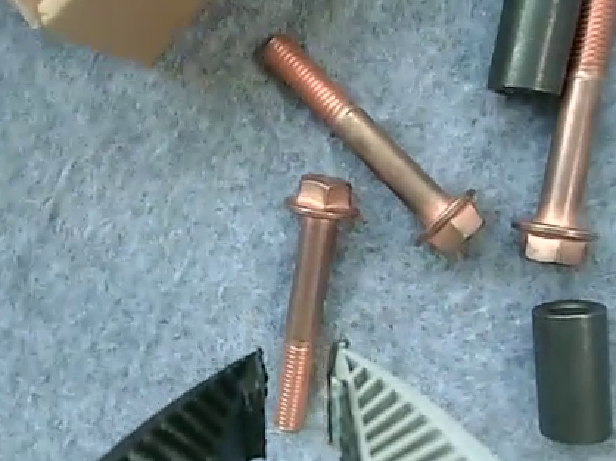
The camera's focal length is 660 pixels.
Question: Guess how far the bolt seen at (308, 290) is from the lens. Answer in a sentence.
Answer: The depth of the bolt seen at (308, 290) is 185 millimetres.

Question: Looking at this photo, what's the depth of the spot at pixel (579, 127)? Answer in a sentence.
Answer: The scene depth at the spot at pixel (579, 127) is 164 millimetres.

Question: So which is further, the spot at pixel (215, 391) or the spot at pixel (324, 305)? Answer in a sentence.
Answer: Of the two, the spot at pixel (215, 391) and the spot at pixel (324, 305), the farther is the spot at pixel (324, 305).

Question: Estimate how far from the lens the spot at pixel (134, 24) is. Answer in a sentence.
Answer: The estimated depth of the spot at pixel (134, 24) from the camera is 167 millimetres.

Question: Order the spot at pixel (8, 148) and the spot at pixel (547, 364) by distance to the camera: which is closest? Answer in a sentence.
Answer: Of the spot at pixel (8, 148) and the spot at pixel (547, 364), nearest the camera position is the spot at pixel (547, 364).

Question: distance from camera to the spot at pixel (27, 455)? Answer in a sentence.
Answer: The spot at pixel (27, 455) is at a depth of 217 millimetres.

